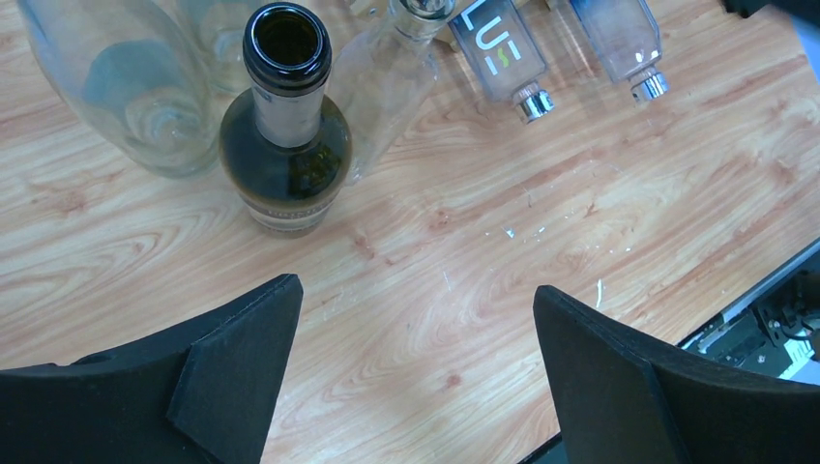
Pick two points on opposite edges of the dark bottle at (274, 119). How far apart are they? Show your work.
Actual span ≈ 6.3 cm
Opposite edges: (220, 128), (339, 109)
Apparent span = √((339 - 220)² + (128 - 109)²) = 121 px
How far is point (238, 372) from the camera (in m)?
0.100
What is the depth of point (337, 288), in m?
0.414
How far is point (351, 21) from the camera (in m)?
0.447
